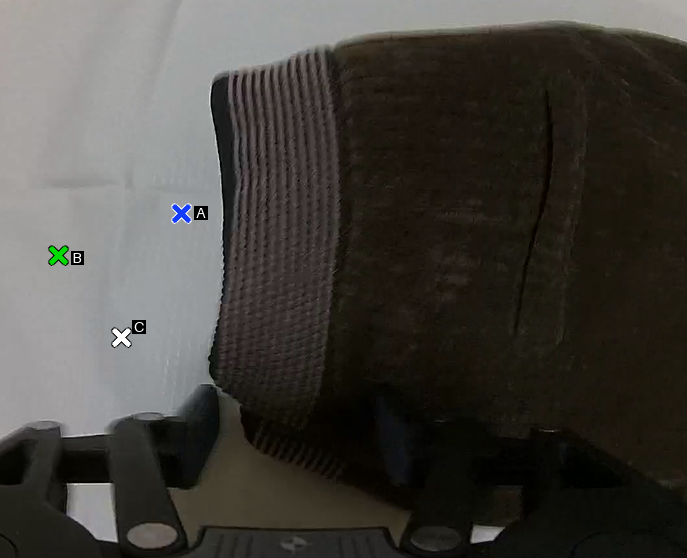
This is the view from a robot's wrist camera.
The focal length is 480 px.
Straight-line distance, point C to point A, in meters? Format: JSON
{"result_m": 0.060}
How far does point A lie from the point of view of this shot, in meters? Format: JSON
{"result_m": 0.201}
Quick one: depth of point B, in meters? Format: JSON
{"result_m": 0.199}
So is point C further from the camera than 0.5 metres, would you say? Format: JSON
{"result": false}
